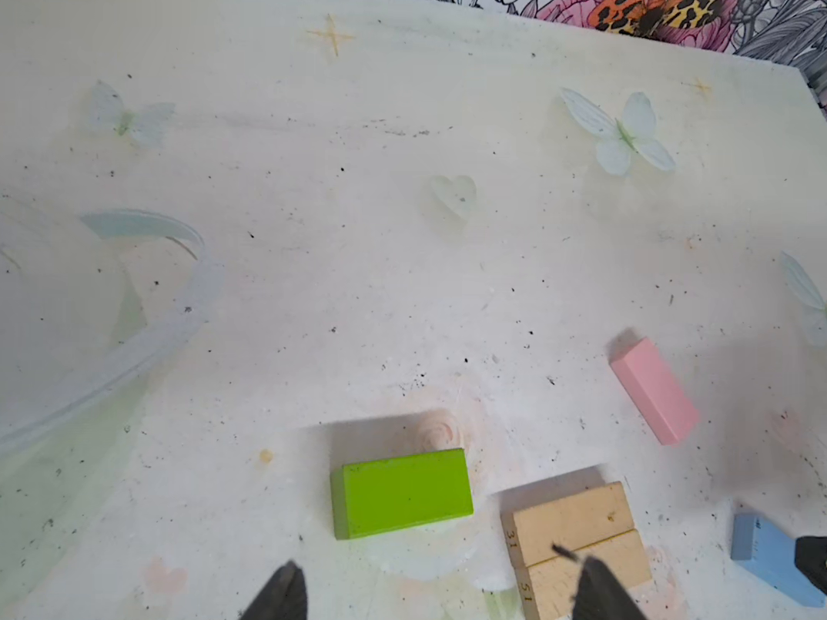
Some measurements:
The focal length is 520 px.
From the camera, which is not to the left of the other, the green brick near (x=393, y=494) or the pink brick near (x=639, y=366)? -> The pink brick.
For the green brick near (x=393, y=494) to have a smaller x coordinate than the pink brick near (x=639, y=366), which way must the x-axis increase across the image: left or right? -> Right.
With y measured downward from the top of the image, whose center has the lower y number, the green brick near (x=393, y=494) or the pink brick near (x=639, y=366)? -> The pink brick.
